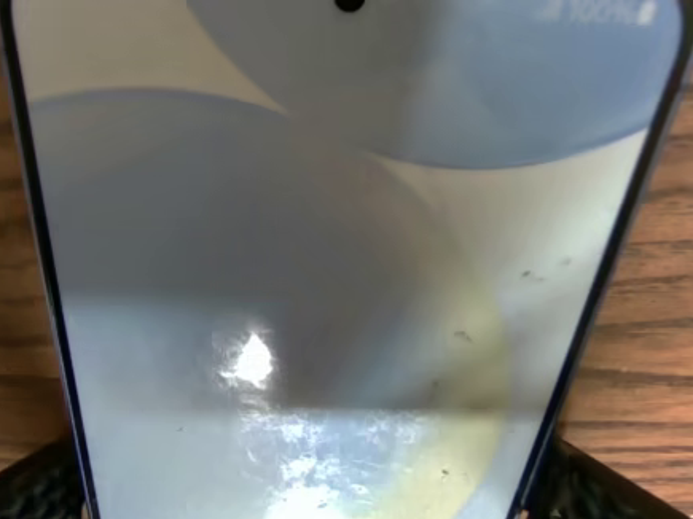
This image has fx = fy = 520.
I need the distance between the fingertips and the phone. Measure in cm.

5.7

